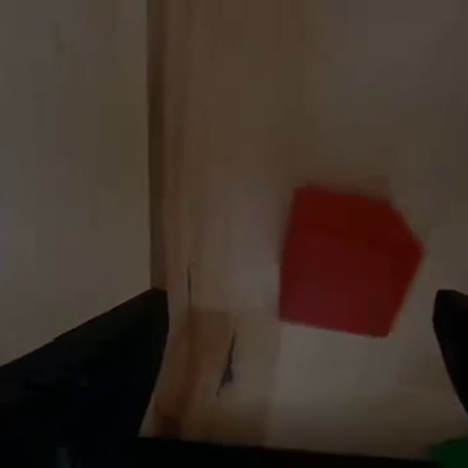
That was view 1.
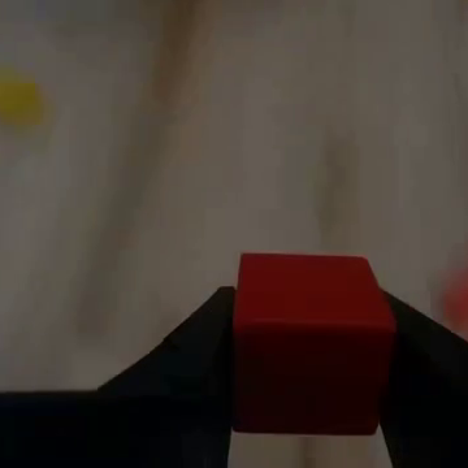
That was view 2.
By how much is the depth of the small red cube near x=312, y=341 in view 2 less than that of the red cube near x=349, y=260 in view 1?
3.0 centimetres
